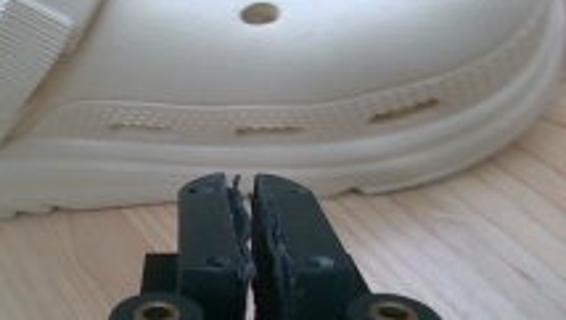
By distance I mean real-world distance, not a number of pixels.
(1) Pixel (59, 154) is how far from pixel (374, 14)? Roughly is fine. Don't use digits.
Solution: four inches
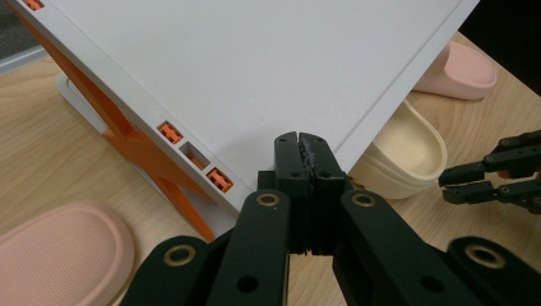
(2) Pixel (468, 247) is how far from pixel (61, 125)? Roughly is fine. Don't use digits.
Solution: thirteen inches
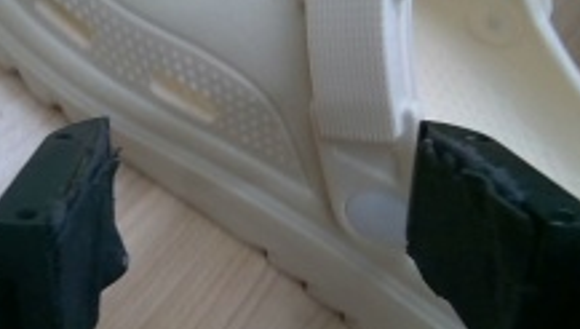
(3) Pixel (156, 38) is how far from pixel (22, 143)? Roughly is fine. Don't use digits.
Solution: two inches
